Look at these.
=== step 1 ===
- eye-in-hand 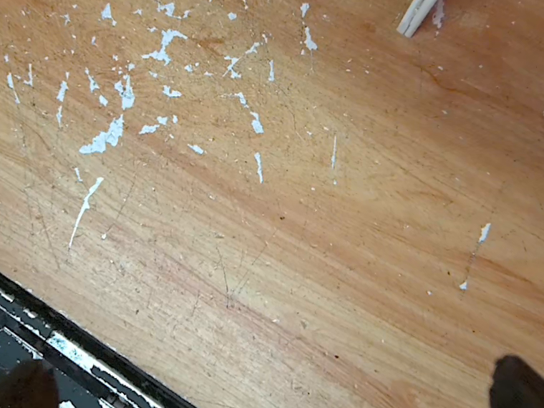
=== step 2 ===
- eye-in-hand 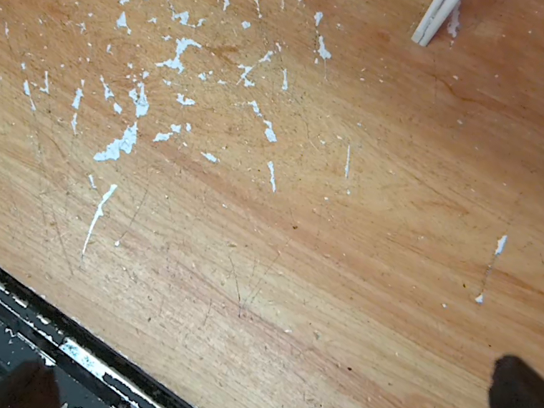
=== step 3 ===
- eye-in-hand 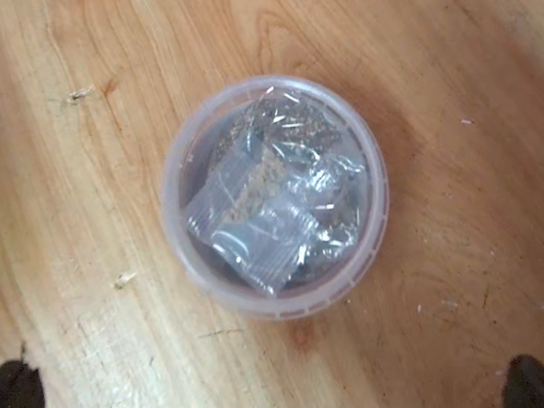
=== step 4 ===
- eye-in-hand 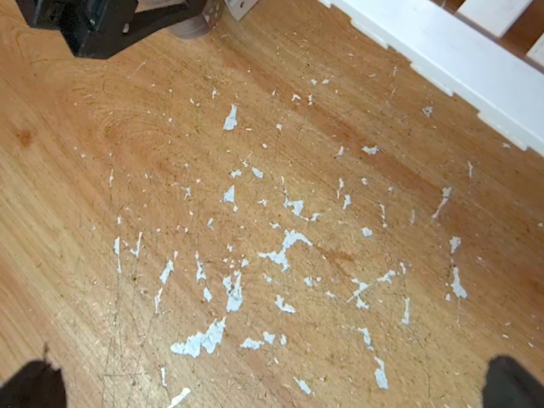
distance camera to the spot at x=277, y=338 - 310 millimeters
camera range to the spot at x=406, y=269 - 300 millimeters
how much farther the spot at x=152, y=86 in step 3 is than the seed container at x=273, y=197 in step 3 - 72 millimeters
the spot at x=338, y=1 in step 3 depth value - 222 millimeters
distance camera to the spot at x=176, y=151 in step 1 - 334 millimeters
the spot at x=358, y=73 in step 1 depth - 316 millimeters
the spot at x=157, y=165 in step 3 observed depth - 215 millimeters
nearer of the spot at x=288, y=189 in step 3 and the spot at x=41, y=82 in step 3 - the spot at x=288, y=189 in step 3
